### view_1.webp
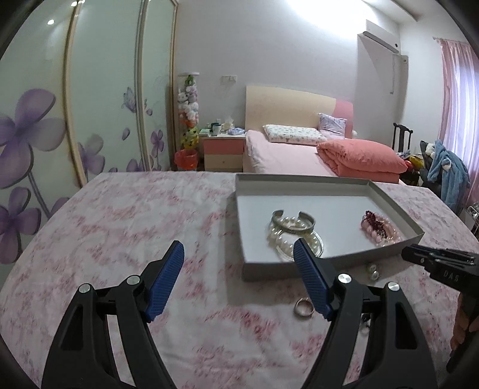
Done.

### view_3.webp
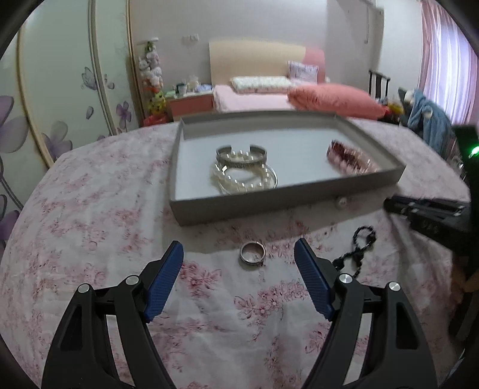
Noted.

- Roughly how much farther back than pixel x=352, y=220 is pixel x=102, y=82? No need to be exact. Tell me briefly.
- Looks like 0.7 meters.
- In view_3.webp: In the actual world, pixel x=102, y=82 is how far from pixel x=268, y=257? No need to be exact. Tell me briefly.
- Around 1.6 meters.
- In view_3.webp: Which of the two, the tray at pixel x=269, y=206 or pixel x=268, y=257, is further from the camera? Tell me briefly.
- Looks like the tray at pixel x=269, y=206.
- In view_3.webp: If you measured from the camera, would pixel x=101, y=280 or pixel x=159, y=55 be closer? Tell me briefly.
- The nearer one is pixel x=101, y=280.
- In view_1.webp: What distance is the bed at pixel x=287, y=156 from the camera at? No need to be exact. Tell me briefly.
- Roughly 1.5 meters.
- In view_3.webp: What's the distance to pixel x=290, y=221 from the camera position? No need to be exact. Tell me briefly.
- Looks like 0.2 meters.
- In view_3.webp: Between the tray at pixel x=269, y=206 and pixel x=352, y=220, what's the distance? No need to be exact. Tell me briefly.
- Close to 0.1 meters.
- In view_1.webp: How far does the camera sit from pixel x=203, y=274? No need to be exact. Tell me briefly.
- About 0.2 meters.
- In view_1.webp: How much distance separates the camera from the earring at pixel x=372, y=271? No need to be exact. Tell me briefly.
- 0.2 meters or so.
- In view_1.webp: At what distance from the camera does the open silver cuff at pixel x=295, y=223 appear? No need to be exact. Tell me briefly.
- It's about 0.3 meters away.
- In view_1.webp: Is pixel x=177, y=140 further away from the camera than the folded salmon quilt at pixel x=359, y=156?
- Yes
